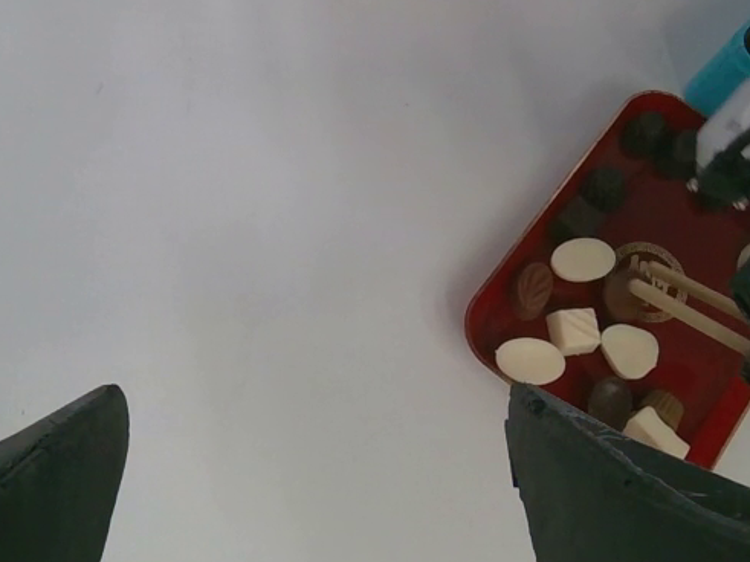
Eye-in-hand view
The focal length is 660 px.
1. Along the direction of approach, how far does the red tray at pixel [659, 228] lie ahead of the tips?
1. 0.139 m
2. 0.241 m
2.
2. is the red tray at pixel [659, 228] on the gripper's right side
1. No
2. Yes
2.
